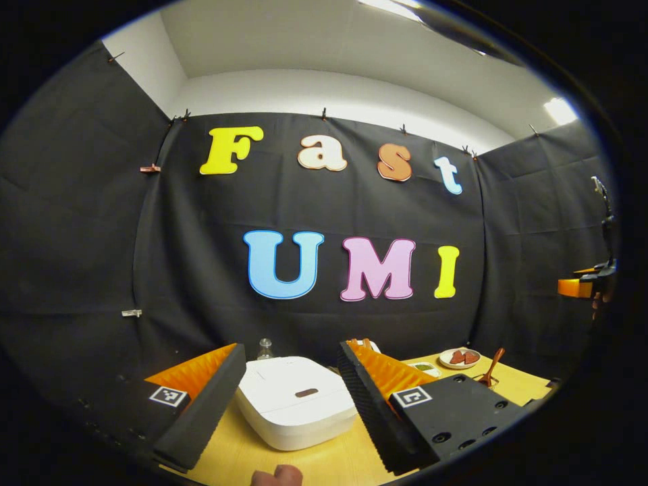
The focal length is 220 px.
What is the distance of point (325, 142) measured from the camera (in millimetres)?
986

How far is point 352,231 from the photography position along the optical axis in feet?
3.037

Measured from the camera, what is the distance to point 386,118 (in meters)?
1.089

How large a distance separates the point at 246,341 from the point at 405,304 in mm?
690

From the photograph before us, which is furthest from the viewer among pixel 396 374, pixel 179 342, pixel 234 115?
pixel 234 115

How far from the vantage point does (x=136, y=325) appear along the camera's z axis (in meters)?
0.591

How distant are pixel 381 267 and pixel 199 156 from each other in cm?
103.0

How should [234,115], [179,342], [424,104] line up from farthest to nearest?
[424,104] > [234,115] > [179,342]

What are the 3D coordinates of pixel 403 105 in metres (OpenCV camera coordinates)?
(0.612, -1.092, 1.167)

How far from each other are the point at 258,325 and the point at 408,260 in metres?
0.713

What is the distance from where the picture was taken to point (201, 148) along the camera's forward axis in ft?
2.773

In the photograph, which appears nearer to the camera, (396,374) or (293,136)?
(396,374)

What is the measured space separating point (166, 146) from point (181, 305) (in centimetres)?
91.8

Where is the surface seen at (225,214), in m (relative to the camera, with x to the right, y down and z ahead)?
(-0.409, -0.137, 0.834)

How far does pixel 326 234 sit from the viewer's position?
2.974ft

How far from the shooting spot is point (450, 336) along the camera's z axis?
83.9 cm

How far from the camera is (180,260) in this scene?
0.759 meters

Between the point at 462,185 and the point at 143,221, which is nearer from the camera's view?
the point at 143,221

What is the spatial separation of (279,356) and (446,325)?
0.785 meters

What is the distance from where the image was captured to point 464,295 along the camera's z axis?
0.878m

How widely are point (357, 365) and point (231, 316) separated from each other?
32.18 inches

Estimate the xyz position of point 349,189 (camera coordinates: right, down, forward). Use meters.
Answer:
(0.123, -0.276, 0.955)

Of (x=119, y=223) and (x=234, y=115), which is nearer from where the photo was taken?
(x=119, y=223)
